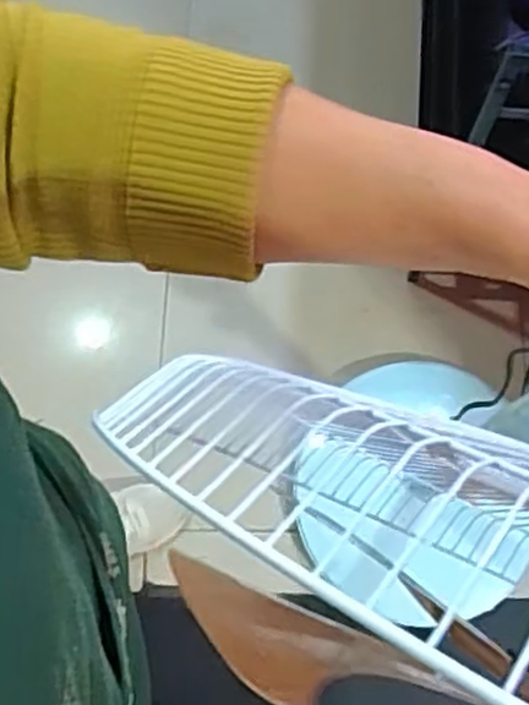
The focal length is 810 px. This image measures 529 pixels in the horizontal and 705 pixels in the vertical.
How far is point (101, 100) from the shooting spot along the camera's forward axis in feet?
0.919

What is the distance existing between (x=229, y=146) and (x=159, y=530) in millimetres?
1018

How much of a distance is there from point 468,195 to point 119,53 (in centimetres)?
13.3

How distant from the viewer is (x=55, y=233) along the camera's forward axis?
0.308 metres

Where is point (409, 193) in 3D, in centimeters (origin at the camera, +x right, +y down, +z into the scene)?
(5.0, -5.5, 27.3)

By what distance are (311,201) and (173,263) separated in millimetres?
67

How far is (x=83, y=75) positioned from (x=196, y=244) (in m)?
0.070

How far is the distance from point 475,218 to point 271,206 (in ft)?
0.235

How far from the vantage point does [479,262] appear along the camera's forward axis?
0.944ft

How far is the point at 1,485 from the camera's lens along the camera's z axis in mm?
242

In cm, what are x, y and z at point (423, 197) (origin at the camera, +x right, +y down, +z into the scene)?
(5.5, -5.4, 27.2)

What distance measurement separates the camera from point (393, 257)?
0.980ft

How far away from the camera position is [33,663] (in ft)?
0.750

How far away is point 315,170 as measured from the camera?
27.6 centimetres

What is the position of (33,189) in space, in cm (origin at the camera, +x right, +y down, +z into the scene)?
(-8.0, -5.8, 29.1)

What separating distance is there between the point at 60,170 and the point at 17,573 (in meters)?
0.133

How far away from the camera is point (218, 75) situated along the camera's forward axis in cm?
29.4

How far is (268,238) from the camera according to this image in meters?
0.299
